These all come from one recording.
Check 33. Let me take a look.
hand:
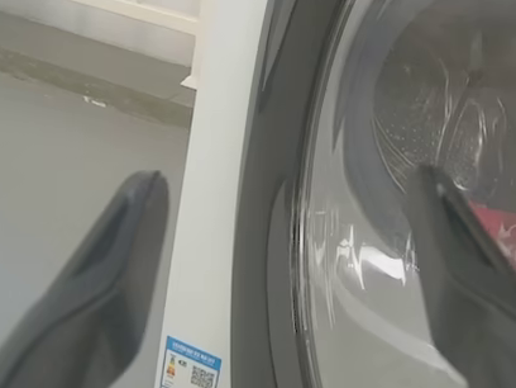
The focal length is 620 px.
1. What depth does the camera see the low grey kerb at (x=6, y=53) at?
1.7 m
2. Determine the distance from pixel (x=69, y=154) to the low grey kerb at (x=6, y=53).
0.5 m
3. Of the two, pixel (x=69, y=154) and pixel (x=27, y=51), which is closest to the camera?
pixel (x=69, y=154)
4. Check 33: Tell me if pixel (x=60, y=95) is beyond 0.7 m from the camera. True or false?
true
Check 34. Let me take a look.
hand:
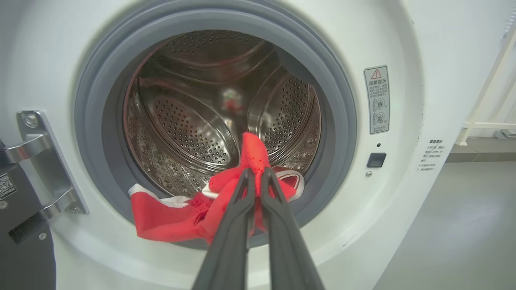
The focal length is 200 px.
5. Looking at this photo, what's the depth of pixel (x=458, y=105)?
0.2 m
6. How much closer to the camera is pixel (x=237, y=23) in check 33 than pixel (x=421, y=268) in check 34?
0.1 m
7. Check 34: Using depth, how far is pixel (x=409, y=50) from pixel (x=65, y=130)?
0.4 m
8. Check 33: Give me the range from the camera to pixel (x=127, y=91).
1.6 m
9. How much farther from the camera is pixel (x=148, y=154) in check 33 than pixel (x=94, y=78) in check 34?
1.2 m
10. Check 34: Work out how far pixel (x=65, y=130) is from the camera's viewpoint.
0.2 m
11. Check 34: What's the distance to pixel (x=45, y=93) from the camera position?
0.2 m
